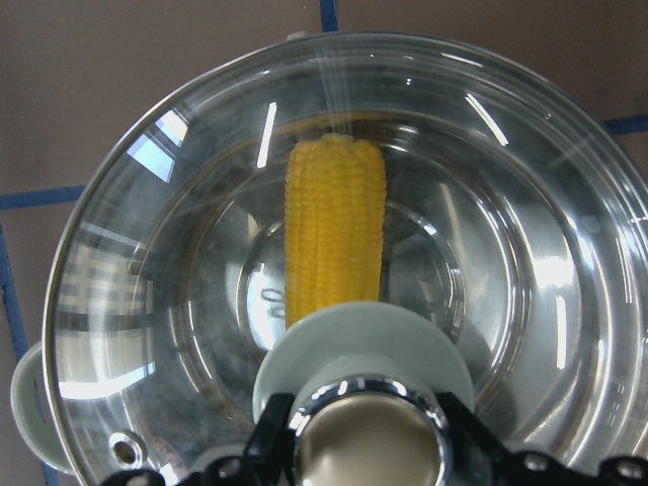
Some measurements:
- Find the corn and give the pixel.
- (x=334, y=233)
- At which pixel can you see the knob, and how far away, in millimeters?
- (x=367, y=437), 129 mm
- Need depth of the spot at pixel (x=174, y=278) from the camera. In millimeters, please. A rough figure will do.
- 241 mm.
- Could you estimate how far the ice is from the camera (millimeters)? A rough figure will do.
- Ice not visible.
